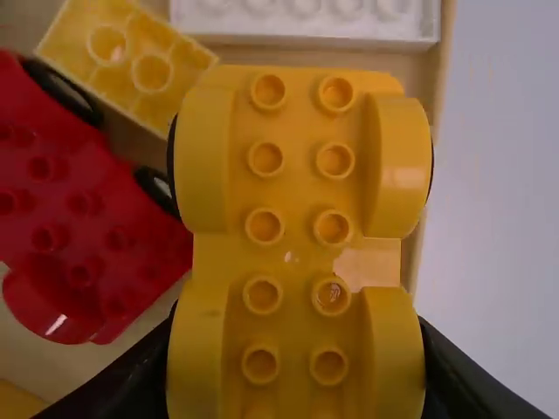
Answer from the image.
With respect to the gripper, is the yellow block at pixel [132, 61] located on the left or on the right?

The answer is left.

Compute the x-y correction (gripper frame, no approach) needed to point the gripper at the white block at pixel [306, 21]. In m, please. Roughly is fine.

Move the gripper 0.01 m to the right and 0.08 m up.

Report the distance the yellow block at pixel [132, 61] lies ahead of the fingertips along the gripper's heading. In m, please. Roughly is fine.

About 0.05 m.

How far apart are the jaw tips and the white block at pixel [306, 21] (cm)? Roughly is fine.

11 cm in a straight line.

